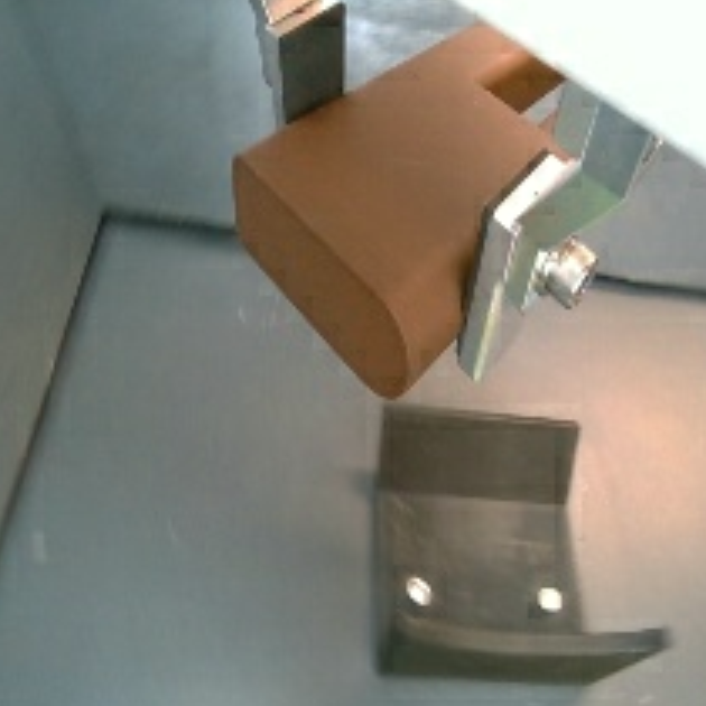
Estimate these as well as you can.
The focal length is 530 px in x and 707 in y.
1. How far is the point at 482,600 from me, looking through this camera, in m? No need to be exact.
0.30 m
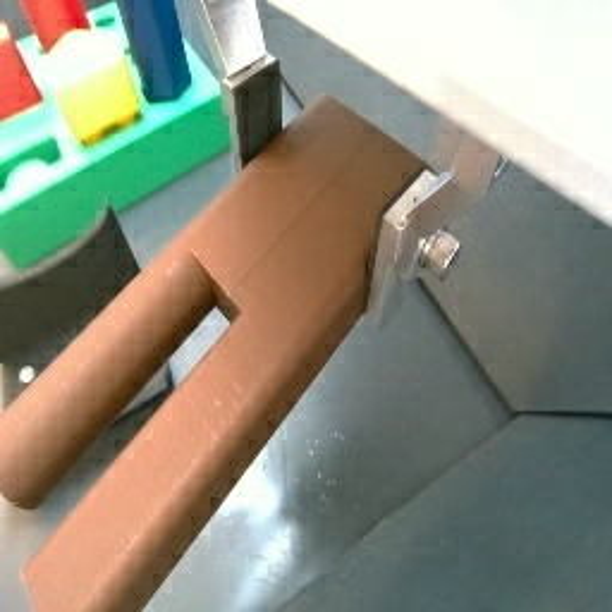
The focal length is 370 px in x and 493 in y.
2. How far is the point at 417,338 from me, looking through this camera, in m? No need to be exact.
0.29 m
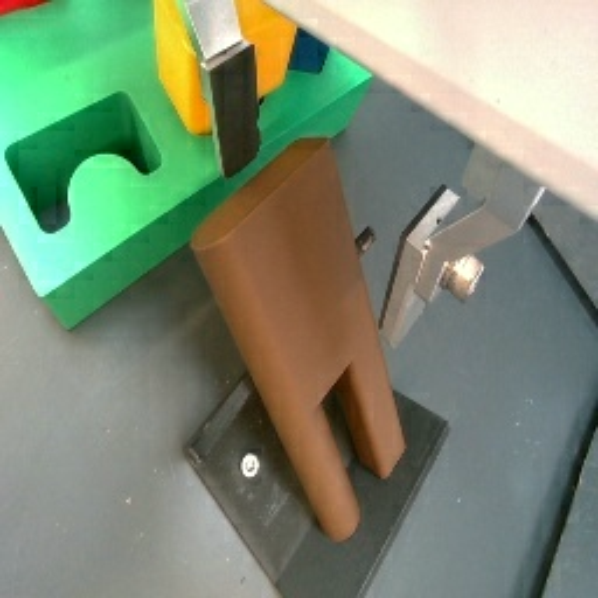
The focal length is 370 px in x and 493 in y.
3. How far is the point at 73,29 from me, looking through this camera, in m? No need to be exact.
0.19 m
